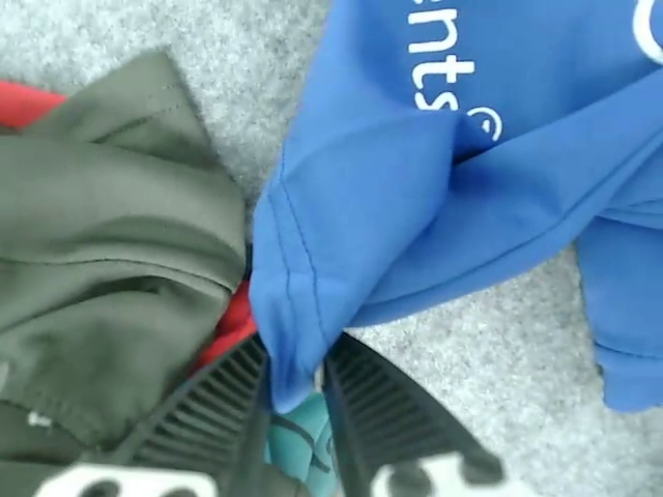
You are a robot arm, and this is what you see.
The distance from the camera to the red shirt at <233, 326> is six inches.
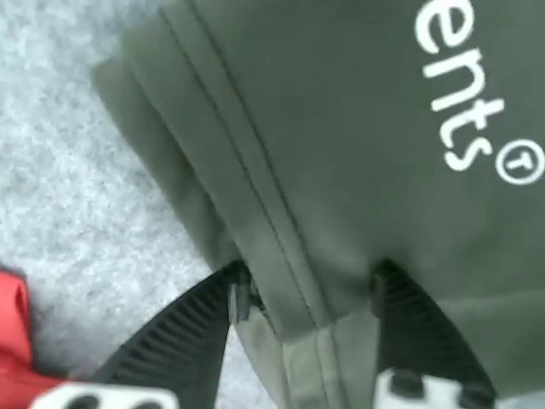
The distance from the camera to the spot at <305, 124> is four inches.
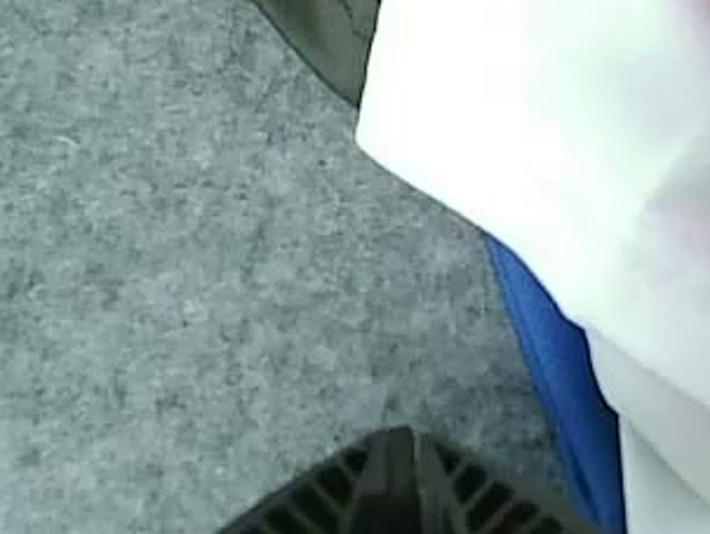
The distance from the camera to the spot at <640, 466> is five inches.
